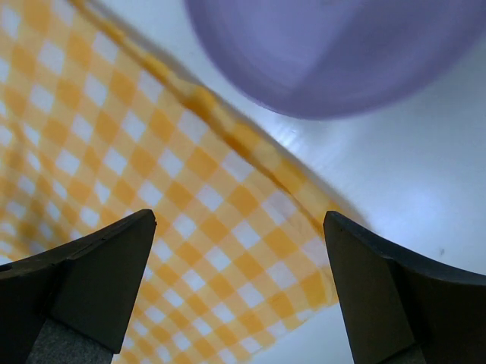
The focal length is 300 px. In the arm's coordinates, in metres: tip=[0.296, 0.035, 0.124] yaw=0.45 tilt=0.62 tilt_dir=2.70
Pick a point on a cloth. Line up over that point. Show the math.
Cloth: at (108, 136)
Going straight down, the gripper lands at: (300, 154)
Error right in the picture ≈ -0.202 m
Error up in the picture ≈ -0.004 m
Picture right, in the arm's axes = (cos(yaw), sin(yaw)) = (cos(0.45), sin(0.45)) = (0.900, 0.435)
Picture up, in the arm's axes = (-sin(yaw), cos(yaw)) = (-0.435, 0.900)
Move = error right × picture right + error up × picture up = -0.202 × (0.900, 0.435) + (-0.004) × (-0.435, 0.900) = (-0.180, -0.091) m
Goal = tip + move = (0.296, 0.035) + (-0.180, -0.091) = (0.116, -0.056) m
Distance to move = √((-0.180)² + (-0.091)²) = 0.202 m
Lined up before the move (within 0.02 m)? 0.202 ≥ 0.02, so no
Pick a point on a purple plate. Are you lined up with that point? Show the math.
Purple plate: at (311, 58)
Going straight down, the gripper lands at: (300, 154)
Error right in the picture ≈ 0.003 m
Error up in the picture ≈ 0.073 m
Picture right, in the arm's axes = (cos(yaw), sin(yaw)) = (cos(0.45), sin(0.45)) = (0.900, 0.435)
Picture up, in the arm's axes = (-sin(yaw), cos(yaw)) = (-0.435, 0.900)
Move = error right × picture right + error up × picture up = 0.003 × (0.900, 0.435) + 0.073 × (-0.435, 0.900) = (-0.029, 0.067) m
Goal = tip + move = (0.296, 0.035) + (-0.029, 0.067) = (0.267, 0.102) m
Distance to move = √((-0.029)² + 0.067²) = 0.073 m
Lined up (within 0.02 m)? 0.073 ≥ 0.02, so no
